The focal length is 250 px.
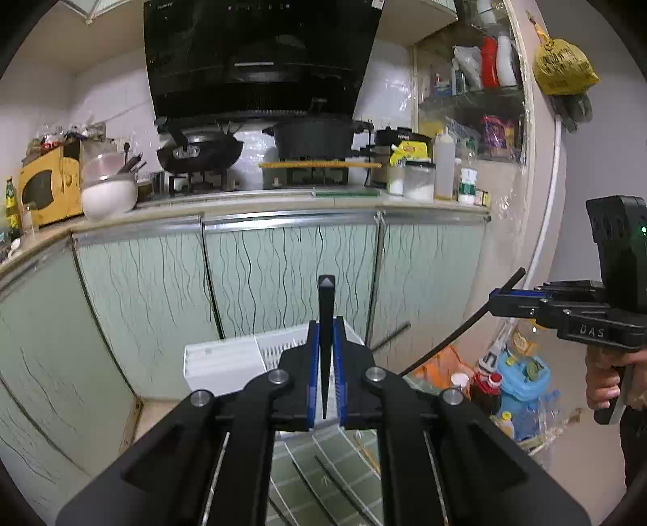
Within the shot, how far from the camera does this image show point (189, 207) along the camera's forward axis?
51.8 cm

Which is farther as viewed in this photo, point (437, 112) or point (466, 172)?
point (437, 112)

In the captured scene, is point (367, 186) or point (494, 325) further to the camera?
point (367, 186)

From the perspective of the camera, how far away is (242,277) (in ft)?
2.00

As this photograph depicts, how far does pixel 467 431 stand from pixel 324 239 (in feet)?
1.93

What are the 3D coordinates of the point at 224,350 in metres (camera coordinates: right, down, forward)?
(-0.131, 0.109, 0.298)

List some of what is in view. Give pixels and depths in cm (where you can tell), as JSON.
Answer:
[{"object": "white utensil holder", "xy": [227, 360], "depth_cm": 27.9}, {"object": "blue container", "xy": [522, 380], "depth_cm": 61.9}, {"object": "black chopstick", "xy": [326, 291]}]

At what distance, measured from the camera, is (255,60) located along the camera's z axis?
2.201 feet

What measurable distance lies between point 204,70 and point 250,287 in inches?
33.65

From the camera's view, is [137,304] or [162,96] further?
[162,96]

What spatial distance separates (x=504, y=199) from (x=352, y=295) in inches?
23.30

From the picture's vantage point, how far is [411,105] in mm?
1035

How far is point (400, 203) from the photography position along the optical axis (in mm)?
630

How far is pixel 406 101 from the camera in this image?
3.361ft

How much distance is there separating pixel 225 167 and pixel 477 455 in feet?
3.02

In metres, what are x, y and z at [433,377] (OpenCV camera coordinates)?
(0.367, 0.364, 0.714)

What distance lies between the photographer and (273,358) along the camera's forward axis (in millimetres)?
355

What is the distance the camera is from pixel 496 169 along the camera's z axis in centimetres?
64.4
